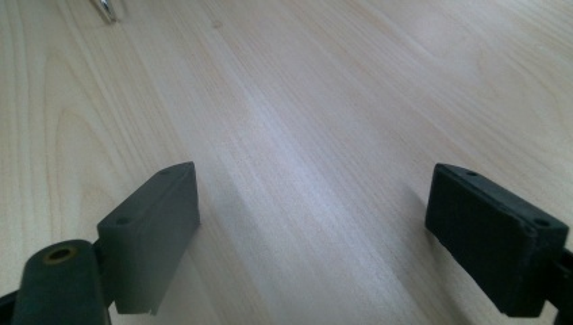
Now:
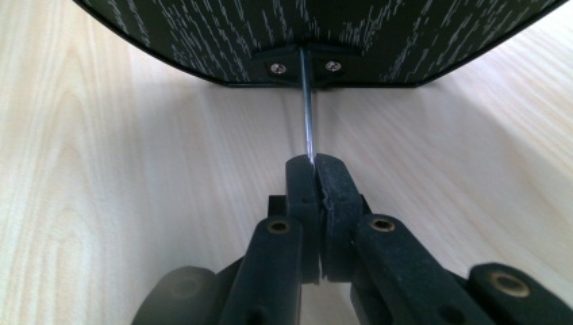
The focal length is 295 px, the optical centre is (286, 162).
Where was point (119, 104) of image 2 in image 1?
[148, 123]
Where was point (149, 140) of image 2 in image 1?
[207, 167]
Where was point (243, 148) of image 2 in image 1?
[334, 167]
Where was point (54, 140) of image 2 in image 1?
[67, 179]
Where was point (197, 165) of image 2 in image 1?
[285, 195]
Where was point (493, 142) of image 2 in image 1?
out of view
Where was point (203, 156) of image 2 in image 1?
[287, 182]
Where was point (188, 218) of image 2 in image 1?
[298, 267]
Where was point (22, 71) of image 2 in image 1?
out of view
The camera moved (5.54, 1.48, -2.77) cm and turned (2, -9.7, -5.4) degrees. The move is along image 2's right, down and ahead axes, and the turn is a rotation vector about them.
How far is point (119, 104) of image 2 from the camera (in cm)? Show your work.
In image 1: (148, 123)
Lens distortion: small
With the camera's turn undone = (148, 123) rotated by (-2, 9.7, 5.4) degrees = (209, 126)
Shift in x = 209 - 119 = 90 px
Pixels from centre = 209 - 286 = -77 px
Depth = (focal length * move right - pixels from centre * move ahead) / shift = (295 * 5.54 - (-77) * (-2.77)) / 90 = (1634.3 - 213.29) / 90 = 1421.01 / 90 = 15.8 cm
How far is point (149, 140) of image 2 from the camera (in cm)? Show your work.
In image 1: (207, 167)
Lens distortion: small
With the camera's turn undone = (207, 167) rotated by (-2, 9.7, 5.4) degrees = (258, 172)
Shift in x = 258 - 149 = 109 px
Pixels from centre = 258 - 286 = -28 px
Depth = (focal length * move right - pixels from centre * move ahead) / shift = (295 * 5.54 - (-28) * (-2.77)) / 109 = (1634.3 - 77.56) / 109 = 1556.74 / 109 = 14.3 cm
